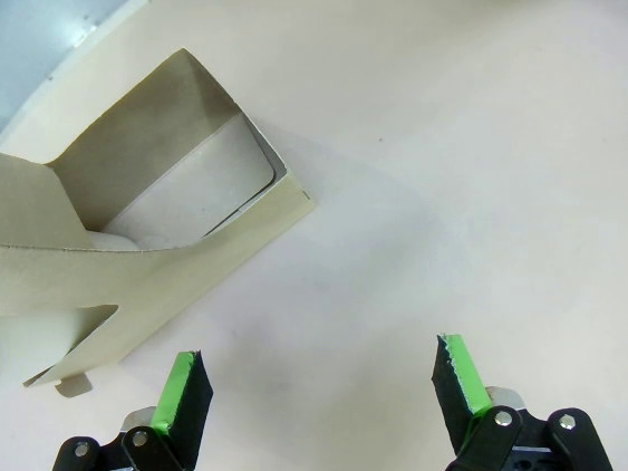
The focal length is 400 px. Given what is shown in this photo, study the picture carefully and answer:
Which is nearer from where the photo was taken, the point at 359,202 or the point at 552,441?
the point at 552,441

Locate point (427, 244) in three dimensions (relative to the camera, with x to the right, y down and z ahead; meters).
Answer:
(0.068, 0.005, 0.235)

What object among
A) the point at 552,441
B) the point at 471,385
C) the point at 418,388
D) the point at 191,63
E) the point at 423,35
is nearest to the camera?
the point at 552,441

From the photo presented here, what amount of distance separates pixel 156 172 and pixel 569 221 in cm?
27.0

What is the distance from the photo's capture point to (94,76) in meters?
0.28

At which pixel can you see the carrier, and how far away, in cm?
[125, 230], 26.2 cm

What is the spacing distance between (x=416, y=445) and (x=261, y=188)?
19.0 centimetres

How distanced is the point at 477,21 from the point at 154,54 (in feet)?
0.79

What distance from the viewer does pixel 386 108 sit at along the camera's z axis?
247 mm

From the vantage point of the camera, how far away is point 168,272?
17.6 cm

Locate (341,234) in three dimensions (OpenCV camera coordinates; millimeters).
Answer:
(17, 0, 243)

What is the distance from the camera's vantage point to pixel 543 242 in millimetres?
225

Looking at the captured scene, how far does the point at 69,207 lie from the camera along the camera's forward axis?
163 mm

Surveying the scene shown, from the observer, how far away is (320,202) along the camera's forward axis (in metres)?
0.25

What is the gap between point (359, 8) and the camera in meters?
0.26

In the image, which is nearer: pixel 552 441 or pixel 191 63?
pixel 552 441

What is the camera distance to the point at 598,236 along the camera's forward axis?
8.67 inches

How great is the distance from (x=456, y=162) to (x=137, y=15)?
0.915 ft
